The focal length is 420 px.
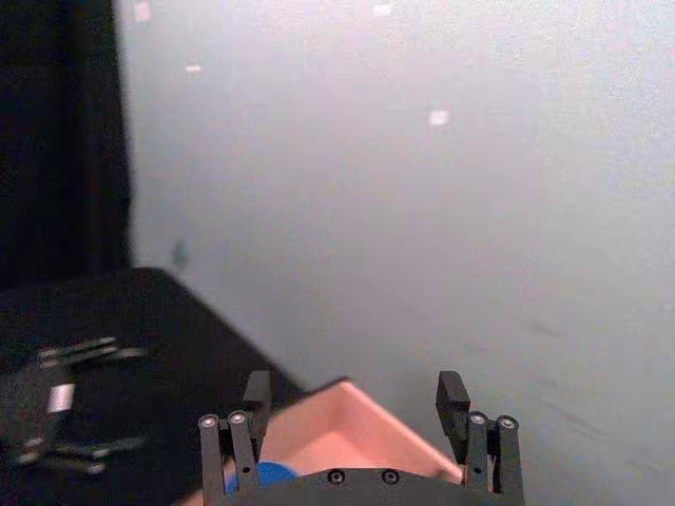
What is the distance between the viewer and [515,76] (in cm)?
30.5

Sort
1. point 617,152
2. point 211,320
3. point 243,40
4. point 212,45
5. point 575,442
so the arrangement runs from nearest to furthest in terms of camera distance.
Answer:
point 617,152 → point 575,442 → point 243,40 → point 212,45 → point 211,320

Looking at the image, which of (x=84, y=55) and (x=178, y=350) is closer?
(x=178, y=350)

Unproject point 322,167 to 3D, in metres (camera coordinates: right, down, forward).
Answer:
(-0.014, -0.097, 0.466)

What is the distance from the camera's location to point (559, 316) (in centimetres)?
31.2

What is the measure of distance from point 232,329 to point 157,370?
0.457ft

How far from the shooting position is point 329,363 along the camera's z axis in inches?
20.27

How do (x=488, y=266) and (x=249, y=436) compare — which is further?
(x=488, y=266)

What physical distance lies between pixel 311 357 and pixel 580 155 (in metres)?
0.381

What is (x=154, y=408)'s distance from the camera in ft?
1.582

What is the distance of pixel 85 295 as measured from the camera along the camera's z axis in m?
0.683

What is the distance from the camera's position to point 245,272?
619 millimetres

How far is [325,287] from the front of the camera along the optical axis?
1.626ft

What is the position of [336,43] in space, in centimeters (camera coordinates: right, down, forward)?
(0.2, -21.4, 42.1)

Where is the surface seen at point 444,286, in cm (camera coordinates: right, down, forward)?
(10.0, 3.0, 37.9)

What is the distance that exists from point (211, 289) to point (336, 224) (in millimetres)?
332

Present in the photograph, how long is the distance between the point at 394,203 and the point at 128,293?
0.527 m

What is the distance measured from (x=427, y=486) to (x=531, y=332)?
0.265 metres

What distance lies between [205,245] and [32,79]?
1.370 ft

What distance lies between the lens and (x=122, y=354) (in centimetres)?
34.6

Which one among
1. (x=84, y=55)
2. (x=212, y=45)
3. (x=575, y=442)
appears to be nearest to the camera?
(x=575, y=442)

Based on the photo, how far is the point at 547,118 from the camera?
294mm

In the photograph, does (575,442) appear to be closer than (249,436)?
No
